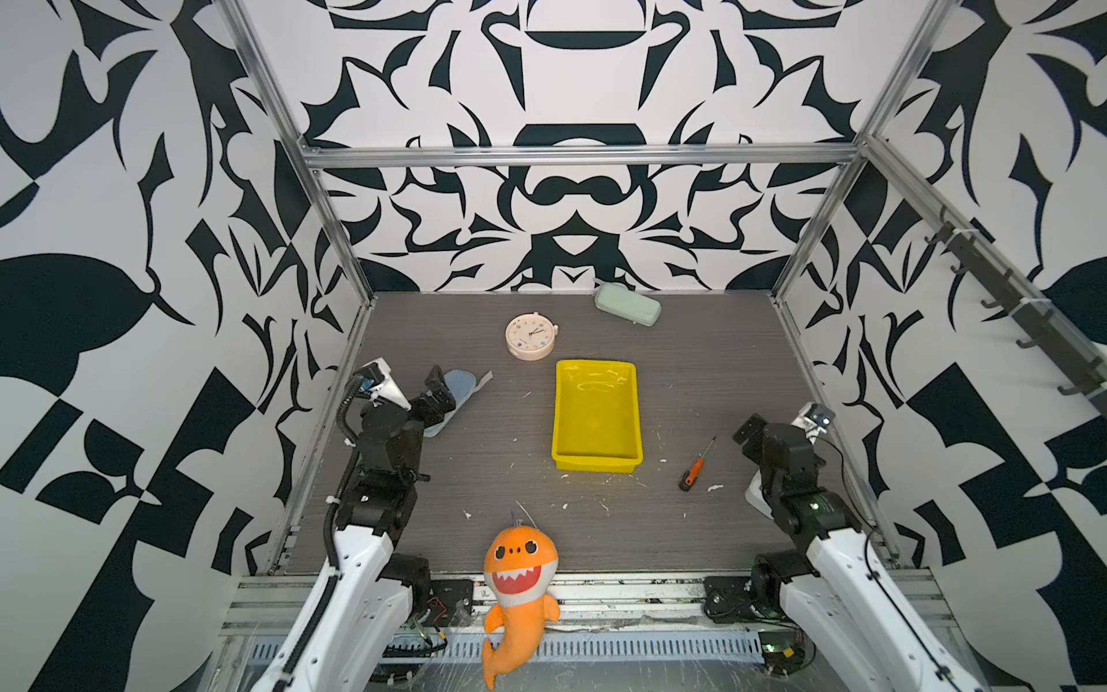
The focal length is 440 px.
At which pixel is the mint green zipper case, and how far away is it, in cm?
(643, 309), 117.4 cm
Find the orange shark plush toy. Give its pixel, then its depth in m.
(522, 561), 0.716 m
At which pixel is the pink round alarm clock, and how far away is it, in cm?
(531, 337), 110.2 cm
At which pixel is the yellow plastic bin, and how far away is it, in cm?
(597, 419), 99.4 cm
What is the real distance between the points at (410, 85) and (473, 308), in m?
0.566
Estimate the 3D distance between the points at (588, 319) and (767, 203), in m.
0.525
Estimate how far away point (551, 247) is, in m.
1.163
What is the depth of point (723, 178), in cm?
102.2
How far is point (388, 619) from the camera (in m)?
0.582
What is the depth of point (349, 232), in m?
1.124
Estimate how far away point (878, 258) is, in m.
0.907
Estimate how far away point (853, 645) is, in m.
0.538
